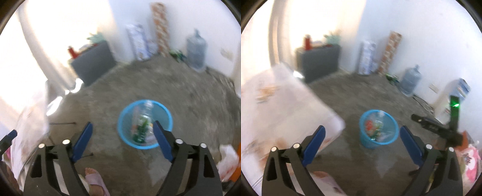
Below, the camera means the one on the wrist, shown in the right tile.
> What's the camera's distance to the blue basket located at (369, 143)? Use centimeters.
around 50.2 centimeters
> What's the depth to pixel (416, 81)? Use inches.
around 44.7 inches
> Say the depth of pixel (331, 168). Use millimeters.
around 456 millimeters
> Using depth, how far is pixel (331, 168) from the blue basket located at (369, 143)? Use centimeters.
around 30.4 centimeters
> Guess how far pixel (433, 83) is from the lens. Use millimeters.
around 1121 millimeters
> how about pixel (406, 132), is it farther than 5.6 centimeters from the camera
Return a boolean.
true
